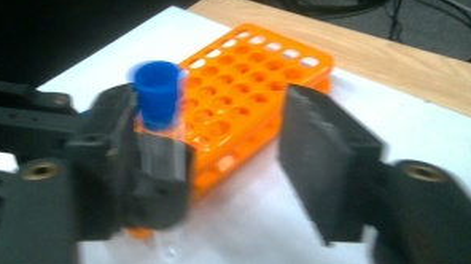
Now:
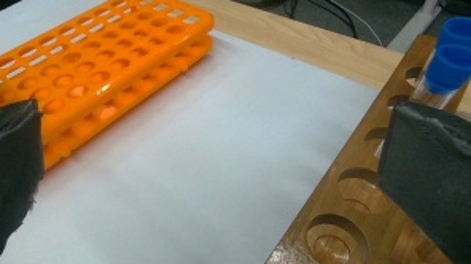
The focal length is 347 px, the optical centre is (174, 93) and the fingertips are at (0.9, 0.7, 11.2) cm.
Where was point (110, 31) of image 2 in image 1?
[223, 74]
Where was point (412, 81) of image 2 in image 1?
out of view
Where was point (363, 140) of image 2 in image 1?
out of view
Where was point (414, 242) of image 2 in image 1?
out of view
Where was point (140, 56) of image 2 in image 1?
[259, 103]
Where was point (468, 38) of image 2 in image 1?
out of view
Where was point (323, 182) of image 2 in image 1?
out of view
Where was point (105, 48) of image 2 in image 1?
[221, 94]
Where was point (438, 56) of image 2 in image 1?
out of view
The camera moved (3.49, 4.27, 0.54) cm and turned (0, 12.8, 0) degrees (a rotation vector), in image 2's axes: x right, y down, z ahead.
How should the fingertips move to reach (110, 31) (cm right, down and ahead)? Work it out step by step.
Same point in image 1: (223, 74)
Lens distortion: small
Without the rotation = (223, 74) rotated by (0, -12.8, 0) degrees = (145, 74)
Disparity in y = 74 - 31 = 43 px
Pixels from centre = 74 - 93 = -19 px
Depth = (focal length · move down - pixels from centre · move ahead) / disparity = (347 · 4.27 - (-19) · 0.54) / 43 = (1481.69 - (-10.26)) / 43 = 1491.95 / 43 = 34.7 cm
Right of the camera = (x - centre x) · depth / focal length = (110 - 174) · 34.7 / 347 = -6.4 cm
Down from the camera = (y - centre y) · depth / focal length = (31 - 93) · 34.7 / 347 = -6.2 cm
Offset = (right, down, depth) - fingertips = (-6.4, -6.2, 34.7) - (0.9, 0.7, 11.2) = (-7.3, -6.9, 23.5) cm
Would closing now pinch that exact spot? no
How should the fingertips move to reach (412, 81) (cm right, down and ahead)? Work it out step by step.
Same point in image 1: out of view, so can't triangulate
Depth ≈ 20.0 cm
Right of the camera = (x - centre x) · depth / focal length = (412 - 174) · 20.0 / 347 = 13.7 cm
Down from the camera = (y - centre y) · depth / focal length = (81 - 93) · 20.0 / 347 = -0.7 cm
Offset = (right, down, depth) - fingertips = (13.7, -0.7, 20.0) - (0.9, 0.7, 11.2) = (12.8, -1.4, 8.8) cm
Would closing now pinch that exact spot? no
